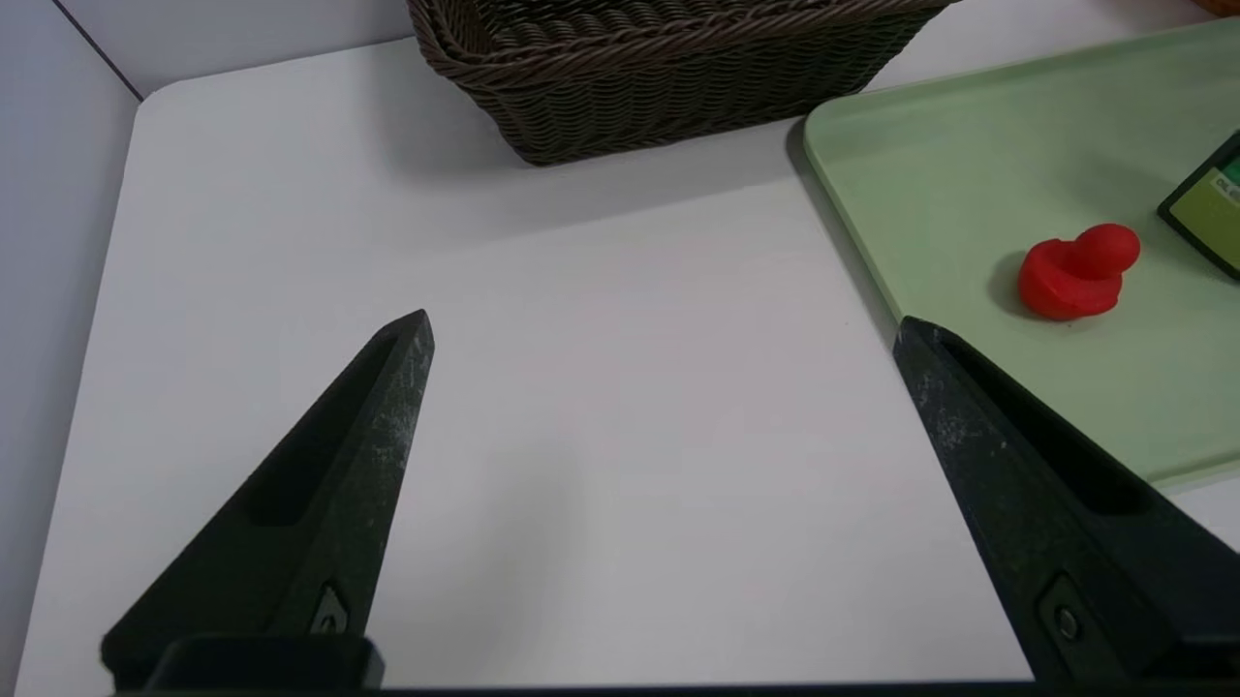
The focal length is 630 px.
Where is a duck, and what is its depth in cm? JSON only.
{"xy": [1074, 275], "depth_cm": 30.4}
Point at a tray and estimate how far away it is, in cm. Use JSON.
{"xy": [969, 174], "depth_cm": 36.9}
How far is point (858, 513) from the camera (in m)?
0.277
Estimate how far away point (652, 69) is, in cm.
31.4
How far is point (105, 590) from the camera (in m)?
0.277
